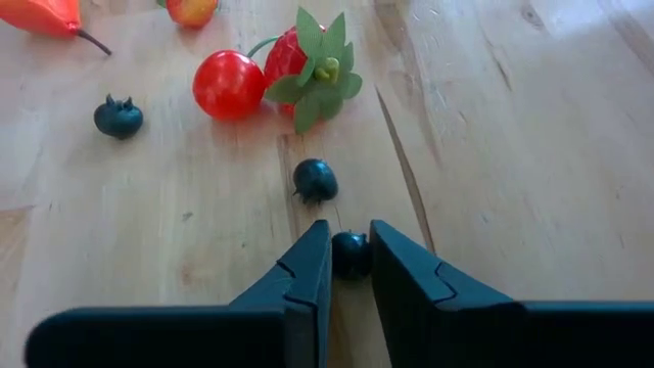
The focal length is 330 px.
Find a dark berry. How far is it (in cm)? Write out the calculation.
Position in the image: (351, 255)
Opposite edges: (350, 232), (353, 280)
Size in pixels = √((353 − 350)² + (280 − 232)²) = 48 px
Physical size ≈ 1.4 cm
Depth = focal length × physical size / size in pixels = 330 × 1.4 / 48 = 9.6 cm
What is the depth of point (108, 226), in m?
0.11
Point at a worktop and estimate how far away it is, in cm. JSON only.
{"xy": [491, 122], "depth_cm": 13.0}
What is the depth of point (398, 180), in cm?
11.9
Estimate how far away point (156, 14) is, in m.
0.15
